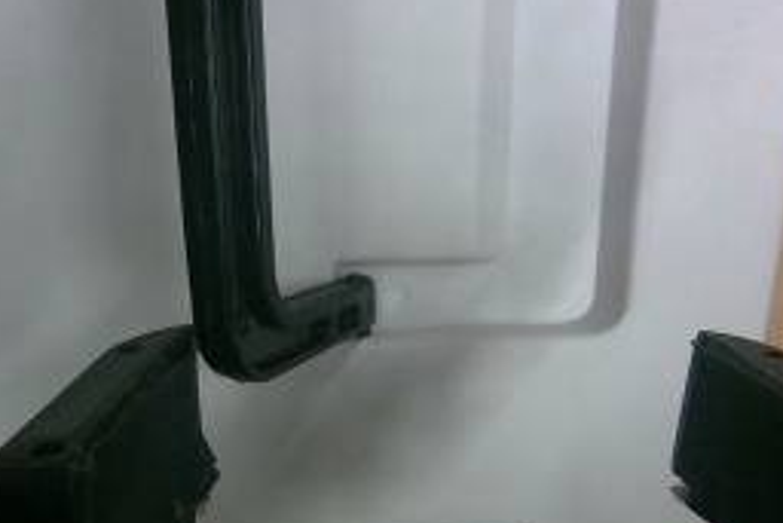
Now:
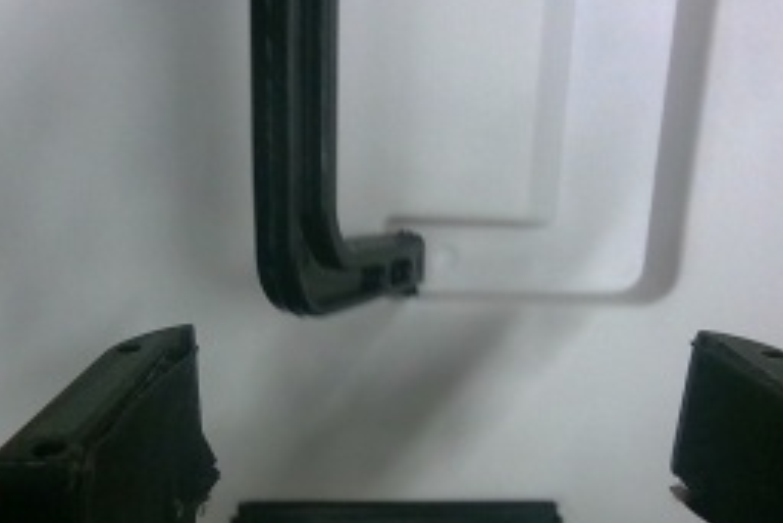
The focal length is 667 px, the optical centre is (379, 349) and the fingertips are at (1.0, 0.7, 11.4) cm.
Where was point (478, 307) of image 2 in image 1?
[434, 342]
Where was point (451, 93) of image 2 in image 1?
[392, 137]
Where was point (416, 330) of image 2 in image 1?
[373, 369]
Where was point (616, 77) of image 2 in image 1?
[557, 116]
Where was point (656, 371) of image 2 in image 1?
[611, 397]
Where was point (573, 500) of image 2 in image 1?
out of view
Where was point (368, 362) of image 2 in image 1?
[327, 402]
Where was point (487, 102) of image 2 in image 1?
[430, 144]
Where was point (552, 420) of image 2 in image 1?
[511, 449]
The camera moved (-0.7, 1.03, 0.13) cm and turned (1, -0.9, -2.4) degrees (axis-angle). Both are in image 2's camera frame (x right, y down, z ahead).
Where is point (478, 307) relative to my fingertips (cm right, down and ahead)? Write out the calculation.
In image 1: (434, 342)
Lens distortion: small
Corrected for the turn = (434, 342) rotated by (-1, 0.9, 2.4) degrees = (445, 356)
Disparity in y = 356 − 307 = 49 px
Pixels from centre = 356 − 349 = 7 px
Depth = (focal length × move down − pixels from centre × move ahead) ÷ disparity = (667 × 1.03 − 7 × 0.13) ÷ 49 = (687.01 − 0.91) ÷ 49 = 686.1 ÷ 49 = 14.0 cm
Right of the camera = (x − centre x) × depth ÷ focal length = (478 − 379) × 14.0 ÷ 667 = 2.1 cm
Down from the camera = (y − centre y) × depth ÷ focal length = (307 − 349) × 14.0 ÷ 667 = -0.9 cm
From the fingertips = (right, down, depth) − fingertips = (2.1, -0.9, 14.0) − (1.0, 0.7, 11.4) = (1.1, -1.6, 2.6) cm
Between the fingers? no
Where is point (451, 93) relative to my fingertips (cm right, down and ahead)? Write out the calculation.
In image 1: (392, 137)
Lens distortion: small
Corrected for the turn = (392, 137) rotated by (-1, 0.9, 2.4) degrees = (411, 151)
Disparity in y = 151 − 93 = 58 px
Pixels from centre = 151 − 349 = -198 px
Depth = (focal length × move down − pixels from centre × move ahead) ÷ disparity = (667 × 1.03 − (-198) × 0.13) ÷ 58 = (687.01 − (-25.74)) ÷ 58 = 712.75 ÷ 58 = 12.3 cm
Right of the camera = (x − centre x) × depth ÷ focal length = (451 − 379) × 12.3 ÷ 667 = 1.3 cm
Down from the camera = (y − centre y) × depth ÷ focal length = (93 − 349) × 12.3 ÷ 667 = -4.7 cm
From the fingertips = (right, down, depth) − fingertips = (1.3, -4.7, 12.3) − (1.0, 0.7, 11.4) = (0.3, -5.4, 0.9) cm
Between the fingers? no
